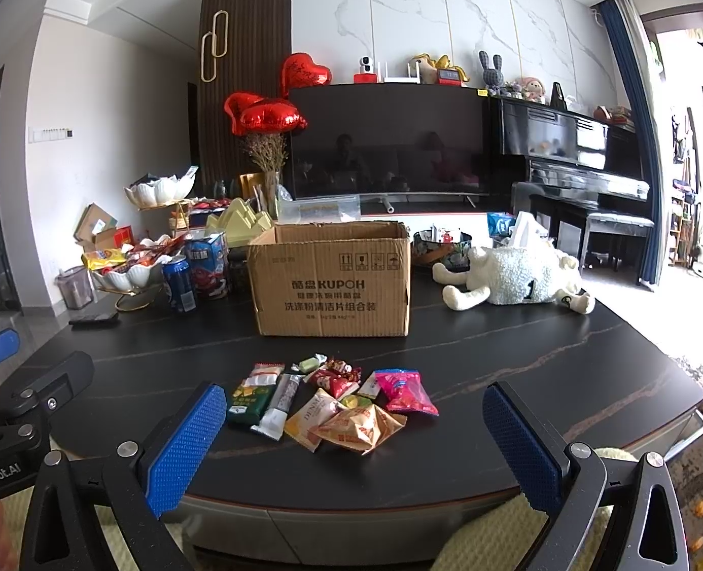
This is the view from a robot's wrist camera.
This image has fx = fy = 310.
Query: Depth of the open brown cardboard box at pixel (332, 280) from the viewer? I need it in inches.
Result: The estimated depth of the open brown cardboard box at pixel (332, 280) from the camera is 17.1 inches.
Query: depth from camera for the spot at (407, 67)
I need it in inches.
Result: Along the camera's viewing axis, the spot at (407, 67) is 64.9 inches out.
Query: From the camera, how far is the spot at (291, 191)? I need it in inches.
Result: The distance between the camera and the spot at (291, 191) comes out to 73.2 inches.
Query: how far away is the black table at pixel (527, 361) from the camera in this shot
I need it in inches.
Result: The black table at pixel (527, 361) sits 15.3 inches from the camera.
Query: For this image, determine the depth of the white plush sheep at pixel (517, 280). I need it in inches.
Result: Relative to the camera, the white plush sheep at pixel (517, 280) sits at a depth of 20.6 inches.
